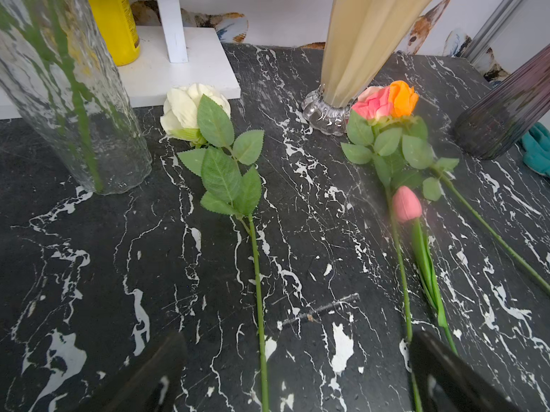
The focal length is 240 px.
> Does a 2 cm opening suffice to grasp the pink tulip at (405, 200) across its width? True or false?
False
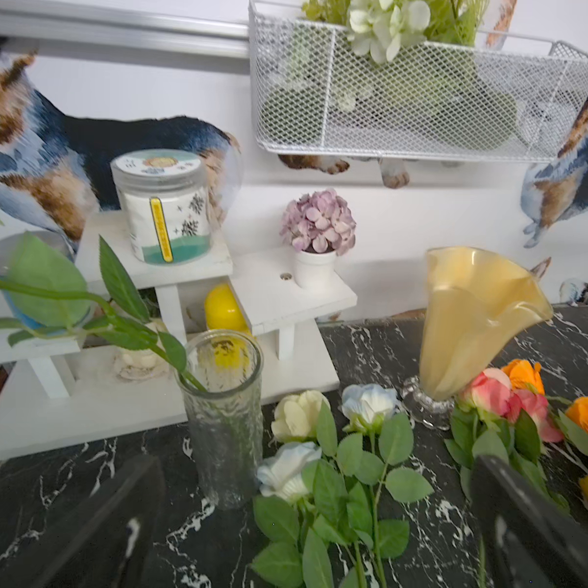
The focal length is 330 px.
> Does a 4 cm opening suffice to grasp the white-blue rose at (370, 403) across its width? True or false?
False
